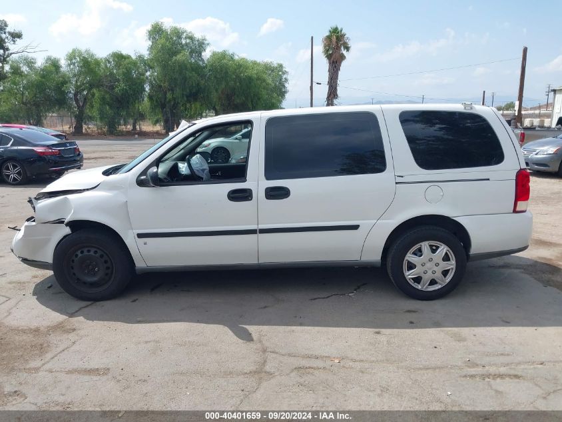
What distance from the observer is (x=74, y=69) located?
147ft

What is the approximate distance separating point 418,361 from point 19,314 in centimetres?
373

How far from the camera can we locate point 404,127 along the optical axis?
15.5 feet

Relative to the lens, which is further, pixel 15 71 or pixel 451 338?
pixel 15 71

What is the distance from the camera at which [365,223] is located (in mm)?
4687

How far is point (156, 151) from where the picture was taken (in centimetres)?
484

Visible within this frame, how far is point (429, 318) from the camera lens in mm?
4417

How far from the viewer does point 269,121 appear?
4.75 m

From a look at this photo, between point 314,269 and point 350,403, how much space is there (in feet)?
8.75

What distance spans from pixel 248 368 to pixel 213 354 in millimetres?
367

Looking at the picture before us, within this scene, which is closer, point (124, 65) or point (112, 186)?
point (112, 186)

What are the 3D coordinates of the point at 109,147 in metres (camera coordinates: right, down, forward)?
(-10.40, -3.84, 29.52)

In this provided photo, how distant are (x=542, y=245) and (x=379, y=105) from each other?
3.49 metres

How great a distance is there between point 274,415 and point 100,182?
9.67 feet

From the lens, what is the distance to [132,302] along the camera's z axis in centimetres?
495

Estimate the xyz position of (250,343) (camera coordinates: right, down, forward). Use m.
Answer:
(-0.25, 1.10, 4.02)

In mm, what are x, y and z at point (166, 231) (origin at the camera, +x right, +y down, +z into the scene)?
(-1116, 201, 4731)

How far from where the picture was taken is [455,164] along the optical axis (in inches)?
184

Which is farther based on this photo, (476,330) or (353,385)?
(476,330)

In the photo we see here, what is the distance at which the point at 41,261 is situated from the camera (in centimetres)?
498

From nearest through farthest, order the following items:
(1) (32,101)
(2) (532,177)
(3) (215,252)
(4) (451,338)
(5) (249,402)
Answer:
(5) (249,402)
(4) (451,338)
(3) (215,252)
(2) (532,177)
(1) (32,101)

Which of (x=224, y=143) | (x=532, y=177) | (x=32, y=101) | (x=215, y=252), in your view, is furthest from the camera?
(x=32, y=101)

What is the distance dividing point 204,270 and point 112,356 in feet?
4.35
